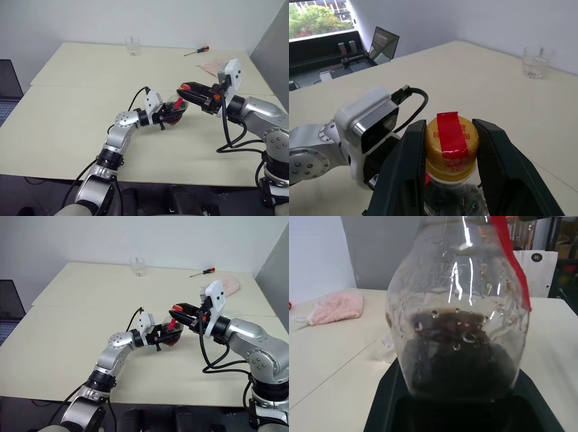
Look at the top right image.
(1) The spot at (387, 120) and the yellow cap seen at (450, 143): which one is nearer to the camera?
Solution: yellow cap seen at (450, 143)
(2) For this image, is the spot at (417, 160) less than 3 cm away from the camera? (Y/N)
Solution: N.
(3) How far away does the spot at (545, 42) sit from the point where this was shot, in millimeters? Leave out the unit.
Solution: 568
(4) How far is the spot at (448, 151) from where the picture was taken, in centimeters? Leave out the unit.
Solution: 7.9
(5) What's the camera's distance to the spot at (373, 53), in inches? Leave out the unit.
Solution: 42.2
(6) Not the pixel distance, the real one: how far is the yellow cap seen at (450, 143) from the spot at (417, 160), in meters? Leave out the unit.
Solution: 0.023
